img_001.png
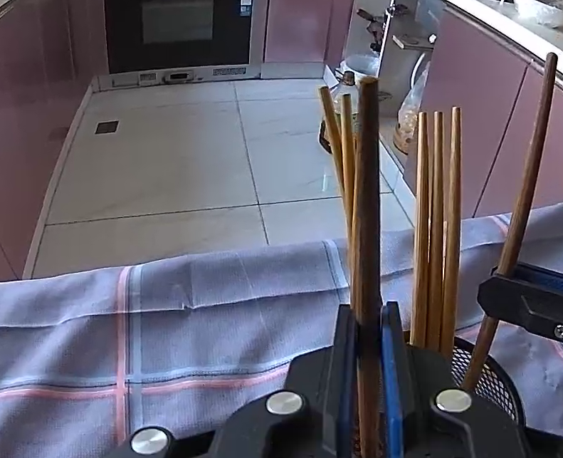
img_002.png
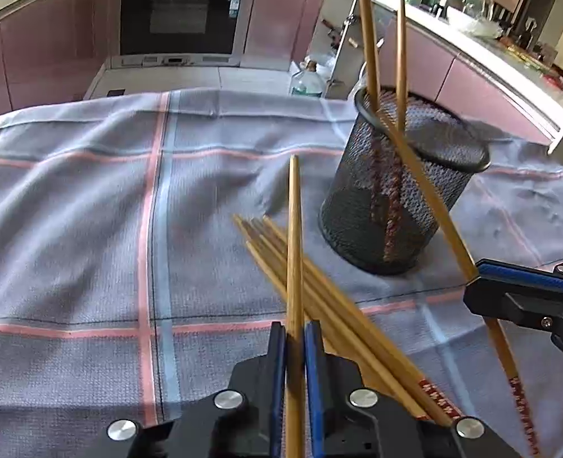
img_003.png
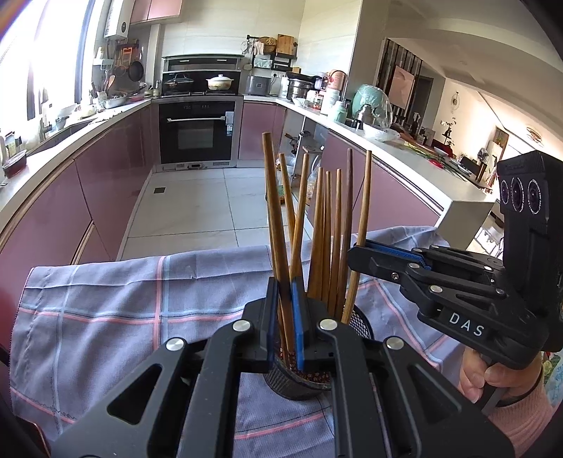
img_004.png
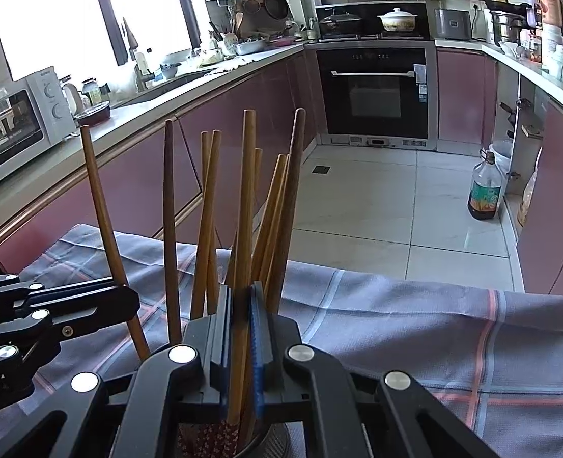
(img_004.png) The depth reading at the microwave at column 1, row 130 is 22.3 inches.
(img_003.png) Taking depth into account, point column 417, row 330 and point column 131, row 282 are 17.8 inches apart.
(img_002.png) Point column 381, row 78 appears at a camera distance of 48.7 inches.
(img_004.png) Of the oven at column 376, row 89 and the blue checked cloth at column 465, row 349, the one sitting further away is the oven.
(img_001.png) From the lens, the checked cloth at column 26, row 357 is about 10.7 inches away.
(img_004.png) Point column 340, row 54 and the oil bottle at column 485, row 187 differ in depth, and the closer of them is the oil bottle at column 485, row 187.
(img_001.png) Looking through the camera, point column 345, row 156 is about 6.1 inches away.
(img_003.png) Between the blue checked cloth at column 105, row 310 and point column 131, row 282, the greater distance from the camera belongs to point column 131, row 282.
